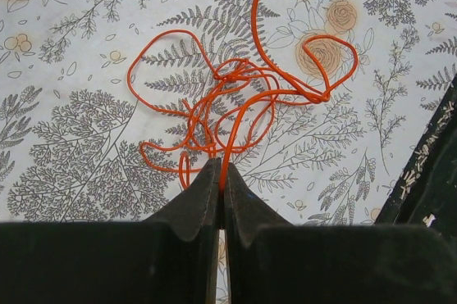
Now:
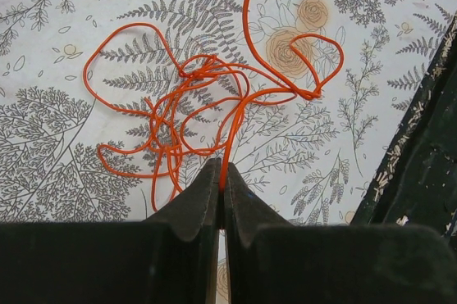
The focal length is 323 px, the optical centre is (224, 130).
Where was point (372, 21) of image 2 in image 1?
[401, 22]
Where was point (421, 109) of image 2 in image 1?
[451, 109]
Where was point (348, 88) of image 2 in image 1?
[376, 89]
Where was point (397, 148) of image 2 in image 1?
[425, 148]
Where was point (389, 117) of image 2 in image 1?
[417, 117]
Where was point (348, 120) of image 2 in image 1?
[375, 119]
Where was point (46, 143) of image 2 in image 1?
[95, 140]
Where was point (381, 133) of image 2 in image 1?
[408, 133]
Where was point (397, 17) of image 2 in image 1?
[428, 17]
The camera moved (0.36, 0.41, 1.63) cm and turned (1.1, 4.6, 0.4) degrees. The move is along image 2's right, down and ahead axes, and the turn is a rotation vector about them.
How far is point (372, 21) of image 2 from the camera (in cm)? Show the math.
Same point in image 1: (401, 22)
Lens distortion: small
With the camera's turn undone = (401, 22) rotated by (-1.1, -4.6, -0.4) degrees = (367, 32)
Disparity in y = 32 - 21 = 11 px
Pixels from centre = 32 - 130 = -98 px
Depth = (focal length * move down - pixels from centre * move ahead) / disparity = (323 * 0.41 - (-98) * 1.63) / 11 = (132.43 - (-159.74)) / 11 = 292.17 / 11 = 26.6 cm
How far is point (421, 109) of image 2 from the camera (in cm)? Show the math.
Same point in image 1: (451, 109)
Lens distortion: small
With the camera's turn undone = (451, 109) rotated by (-1.1, -4.6, -0.4) degrees = (414, 115)
Disparity in x = 414 - 421 = -7 px, too small to triangulate
Depth by eye ≈ 28.2 cm
